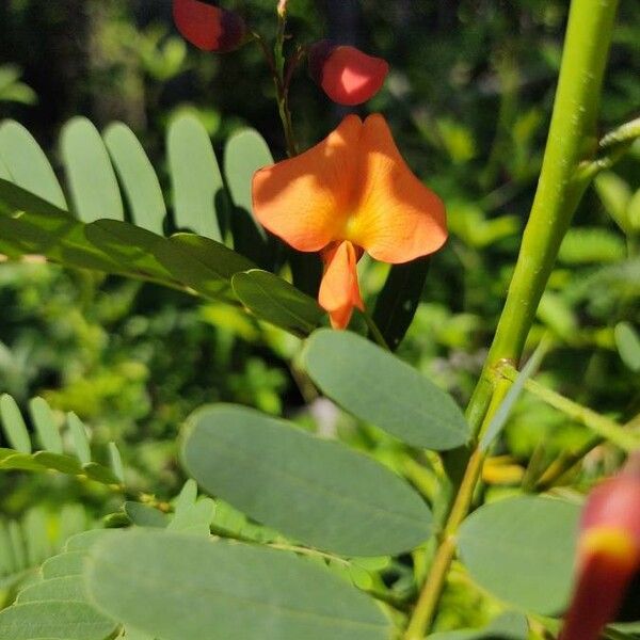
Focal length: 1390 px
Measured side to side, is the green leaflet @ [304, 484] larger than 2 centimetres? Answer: no
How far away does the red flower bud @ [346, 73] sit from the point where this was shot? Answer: 16.2 centimetres
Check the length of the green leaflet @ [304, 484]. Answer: 2.3 centimetres
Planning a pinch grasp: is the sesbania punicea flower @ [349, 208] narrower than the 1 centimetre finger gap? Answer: no
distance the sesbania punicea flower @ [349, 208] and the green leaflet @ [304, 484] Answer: 4.3 centimetres
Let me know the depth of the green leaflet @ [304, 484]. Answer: 12.2 centimetres
